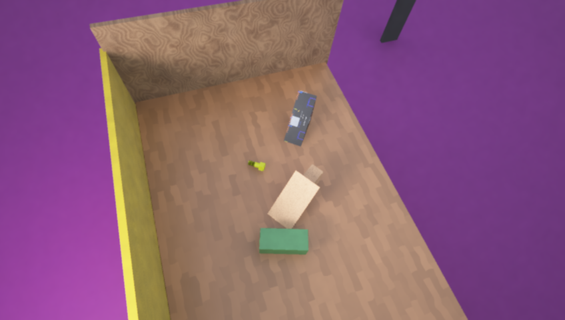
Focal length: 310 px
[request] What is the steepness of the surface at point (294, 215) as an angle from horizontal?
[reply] 35°
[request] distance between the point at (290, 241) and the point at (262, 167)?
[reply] 31 centimeters
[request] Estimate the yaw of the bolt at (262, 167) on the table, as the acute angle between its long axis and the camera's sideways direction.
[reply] 17°
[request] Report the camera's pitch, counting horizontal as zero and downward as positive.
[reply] 61°
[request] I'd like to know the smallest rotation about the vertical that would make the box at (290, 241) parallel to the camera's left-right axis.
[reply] 1°
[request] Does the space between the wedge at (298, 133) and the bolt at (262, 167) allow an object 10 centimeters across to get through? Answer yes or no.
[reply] yes
